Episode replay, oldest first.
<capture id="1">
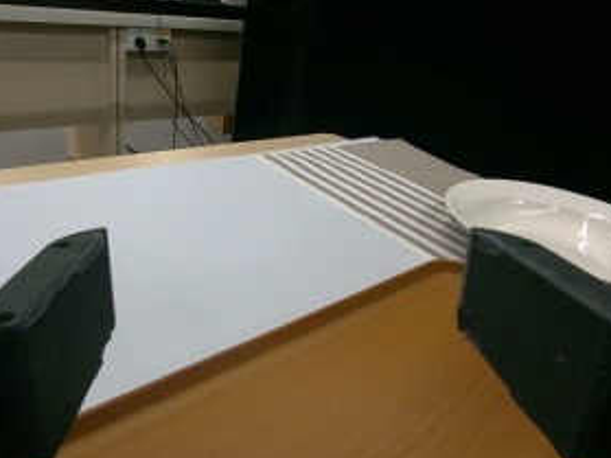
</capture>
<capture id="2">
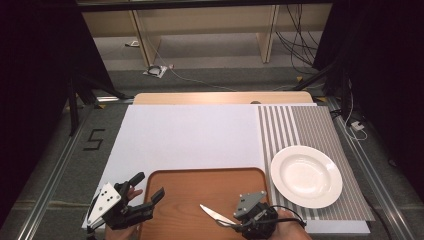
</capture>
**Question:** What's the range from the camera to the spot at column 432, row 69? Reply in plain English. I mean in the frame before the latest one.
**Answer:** The spot at column 432, row 69 appears at a camera distance of 108.5 cm.

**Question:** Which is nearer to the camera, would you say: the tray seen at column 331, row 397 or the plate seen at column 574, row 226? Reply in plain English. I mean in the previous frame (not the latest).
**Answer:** Between the tray seen at column 331, row 397 and the plate seen at column 574, row 226, the one more in the foreground is the tray.

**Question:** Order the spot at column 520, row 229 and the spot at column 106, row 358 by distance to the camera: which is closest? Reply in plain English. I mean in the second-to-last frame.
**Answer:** Comparing the spot at column 520, row 229 with the spot at column 106, row 358, the nearer to the camera is the spot at column 106, row 358.

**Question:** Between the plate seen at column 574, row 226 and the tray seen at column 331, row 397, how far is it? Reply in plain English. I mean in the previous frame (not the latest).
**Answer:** distance from the tray seen at column 331, row 397 to the plate seen at column 574, row 226 is roughly 36.6 cm

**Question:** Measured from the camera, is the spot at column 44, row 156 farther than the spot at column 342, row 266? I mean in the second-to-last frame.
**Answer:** Yep

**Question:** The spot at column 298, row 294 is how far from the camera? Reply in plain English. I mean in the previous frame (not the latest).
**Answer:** From where the picture was taken, the spot at column 298, row 294 is about 36.7 cm away.

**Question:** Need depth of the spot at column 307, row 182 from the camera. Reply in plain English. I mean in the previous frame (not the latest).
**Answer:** The spot at column 307, row 182 has a depth from the camera of 57.4 cm.

